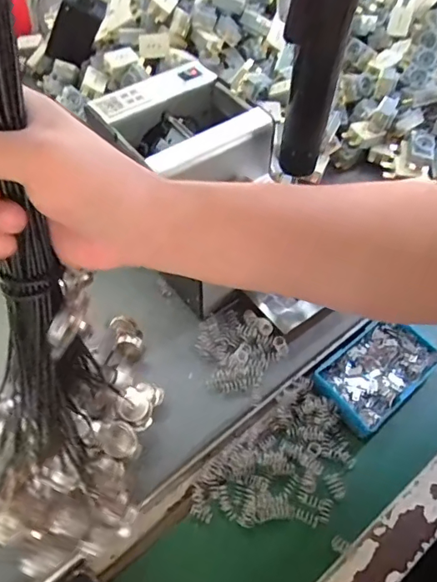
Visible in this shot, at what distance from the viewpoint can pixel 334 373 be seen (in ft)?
1.560

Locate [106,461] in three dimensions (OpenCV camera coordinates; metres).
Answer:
(-0.083, 0.126, 0.371)

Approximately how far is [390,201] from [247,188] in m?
0.091

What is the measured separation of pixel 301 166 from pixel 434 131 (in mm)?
258

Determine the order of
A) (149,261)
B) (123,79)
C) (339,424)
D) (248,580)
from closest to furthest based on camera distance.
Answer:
(149,261), (248,580), (339,424), (123,79)

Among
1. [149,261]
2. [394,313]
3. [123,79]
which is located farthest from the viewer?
[123,79]

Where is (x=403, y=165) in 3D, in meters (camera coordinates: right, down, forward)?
(0.214, -0.146, 0.578)

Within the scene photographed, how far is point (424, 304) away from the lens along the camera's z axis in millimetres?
321

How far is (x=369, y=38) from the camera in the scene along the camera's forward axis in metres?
0.664

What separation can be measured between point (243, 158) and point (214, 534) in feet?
1.093

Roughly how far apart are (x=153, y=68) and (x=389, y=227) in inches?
16.77

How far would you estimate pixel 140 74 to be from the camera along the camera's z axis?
1.931ft

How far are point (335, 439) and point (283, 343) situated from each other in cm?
9.4

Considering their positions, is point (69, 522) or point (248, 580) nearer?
point (69, 522)

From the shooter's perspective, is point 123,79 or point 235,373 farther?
point 123,79

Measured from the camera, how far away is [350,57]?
24.57 inches

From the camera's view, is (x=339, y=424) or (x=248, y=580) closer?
(x=248, y=580)

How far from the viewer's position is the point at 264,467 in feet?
1.391

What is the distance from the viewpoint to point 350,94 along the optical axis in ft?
1.945

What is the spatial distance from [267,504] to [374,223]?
0.252 metres

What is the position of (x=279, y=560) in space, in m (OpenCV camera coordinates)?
(0.051, 0.224, 0.421)

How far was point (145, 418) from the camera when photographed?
1.302 ft

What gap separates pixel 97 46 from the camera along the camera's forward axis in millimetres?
650
